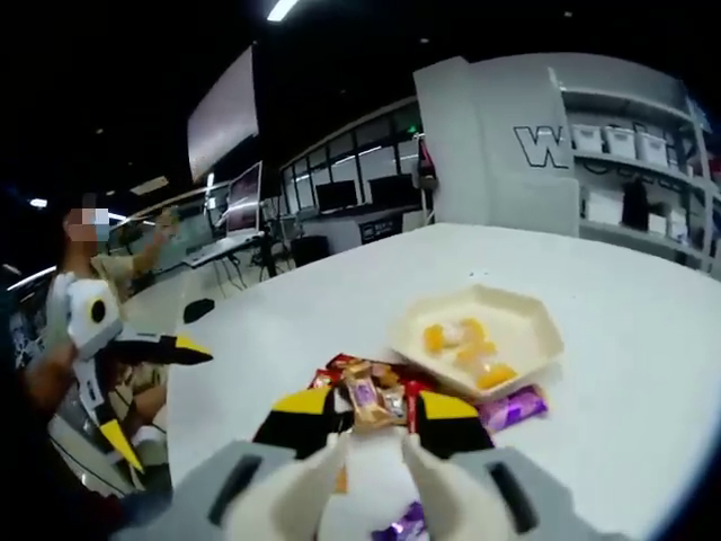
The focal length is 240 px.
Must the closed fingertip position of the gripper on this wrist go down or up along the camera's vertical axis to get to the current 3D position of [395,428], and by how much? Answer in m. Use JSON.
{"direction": "down", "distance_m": 0.074}

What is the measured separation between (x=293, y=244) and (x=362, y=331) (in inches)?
102.12

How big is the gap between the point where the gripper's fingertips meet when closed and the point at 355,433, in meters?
0.099

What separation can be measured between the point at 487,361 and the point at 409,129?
3646 millimetres

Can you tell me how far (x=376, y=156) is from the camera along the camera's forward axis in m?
3.547

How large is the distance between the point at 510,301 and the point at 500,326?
0.046m

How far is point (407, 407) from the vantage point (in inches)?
7.55

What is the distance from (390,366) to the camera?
245mm

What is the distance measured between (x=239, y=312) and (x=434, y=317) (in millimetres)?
404

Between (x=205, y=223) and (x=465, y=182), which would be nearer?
(x=465, y=182)

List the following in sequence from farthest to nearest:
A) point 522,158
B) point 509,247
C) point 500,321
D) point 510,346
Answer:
point 522,158 > point 509,247 > point 500,321 > point 510,346

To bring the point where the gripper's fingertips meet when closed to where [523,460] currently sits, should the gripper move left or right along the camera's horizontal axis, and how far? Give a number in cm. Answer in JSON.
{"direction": "right", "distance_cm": 3.7}

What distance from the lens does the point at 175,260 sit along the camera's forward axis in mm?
4168

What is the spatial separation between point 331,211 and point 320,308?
252.8cm

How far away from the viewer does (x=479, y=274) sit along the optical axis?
478 millimetres

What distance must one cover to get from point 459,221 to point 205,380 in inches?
103.17

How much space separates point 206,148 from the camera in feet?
2.088

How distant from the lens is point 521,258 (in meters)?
0.534

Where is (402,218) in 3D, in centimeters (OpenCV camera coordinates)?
(33.4, -70.7, 245.0)

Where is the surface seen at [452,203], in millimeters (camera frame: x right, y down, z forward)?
(892, -891, 2398)

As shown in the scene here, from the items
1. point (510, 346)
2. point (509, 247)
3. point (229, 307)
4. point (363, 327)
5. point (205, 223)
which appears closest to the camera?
point (510, 346)

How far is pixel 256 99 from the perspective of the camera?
442mm

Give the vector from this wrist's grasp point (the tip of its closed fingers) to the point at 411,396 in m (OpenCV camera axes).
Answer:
(0.026, 0.048, 0.072)

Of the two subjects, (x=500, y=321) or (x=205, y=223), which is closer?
(x=500, y=321)

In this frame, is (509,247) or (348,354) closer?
(348,354)

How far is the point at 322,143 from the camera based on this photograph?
417.2 cm

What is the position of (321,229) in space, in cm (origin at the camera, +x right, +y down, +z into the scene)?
(-56.9, -62.4, 260.5)
